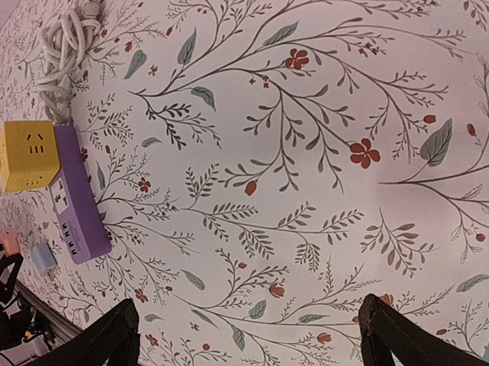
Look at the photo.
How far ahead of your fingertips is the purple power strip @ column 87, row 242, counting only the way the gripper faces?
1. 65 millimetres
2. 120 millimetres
2.

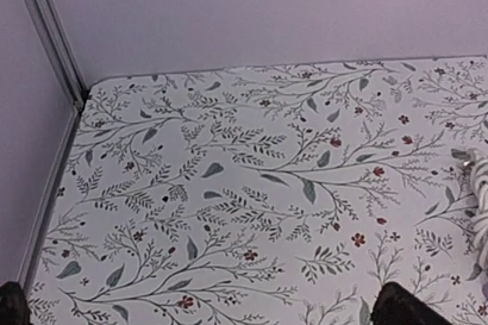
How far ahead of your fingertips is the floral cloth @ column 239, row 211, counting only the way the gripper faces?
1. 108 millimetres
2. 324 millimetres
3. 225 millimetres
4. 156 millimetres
2.

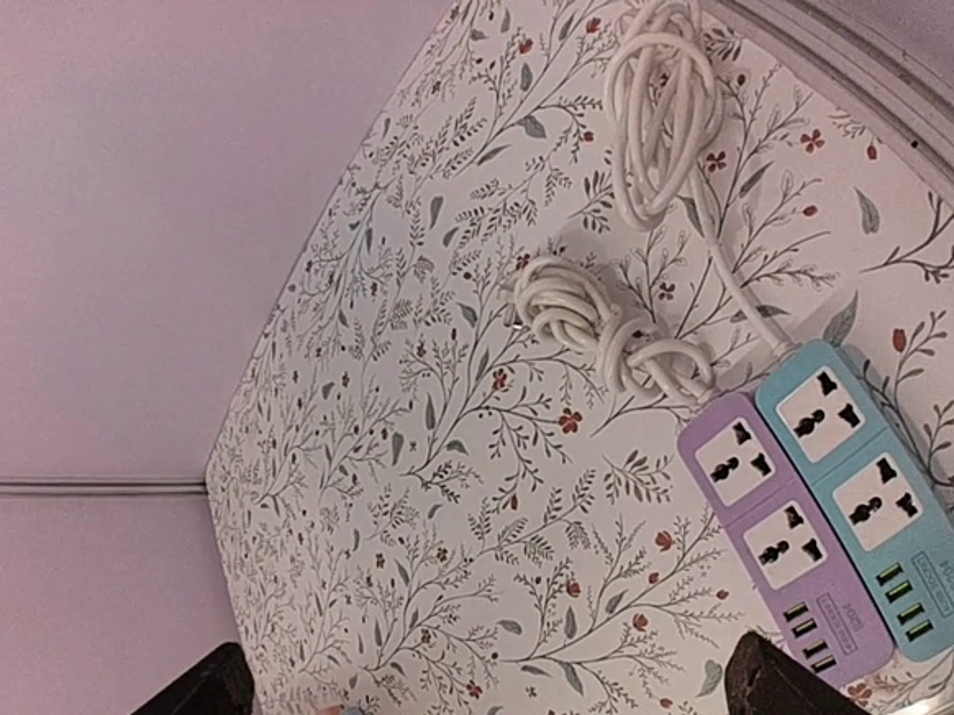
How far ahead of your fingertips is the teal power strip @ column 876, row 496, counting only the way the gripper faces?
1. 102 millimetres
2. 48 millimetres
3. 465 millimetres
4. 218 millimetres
1.

